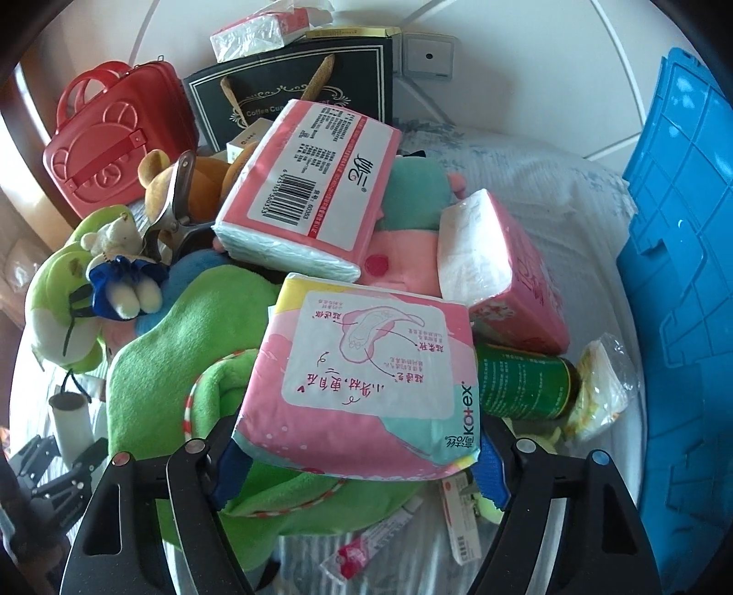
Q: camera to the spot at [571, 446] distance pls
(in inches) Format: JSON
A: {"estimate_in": 6.6}
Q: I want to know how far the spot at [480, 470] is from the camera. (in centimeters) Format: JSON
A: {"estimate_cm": 7.5}
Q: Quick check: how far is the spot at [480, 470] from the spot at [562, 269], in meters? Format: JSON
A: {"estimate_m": 0.281}
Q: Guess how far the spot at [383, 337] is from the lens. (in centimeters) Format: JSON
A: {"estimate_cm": 8.9}
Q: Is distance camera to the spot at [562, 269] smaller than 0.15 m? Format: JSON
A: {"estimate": false}
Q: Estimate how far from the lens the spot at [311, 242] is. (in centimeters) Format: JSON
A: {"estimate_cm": 14.2}
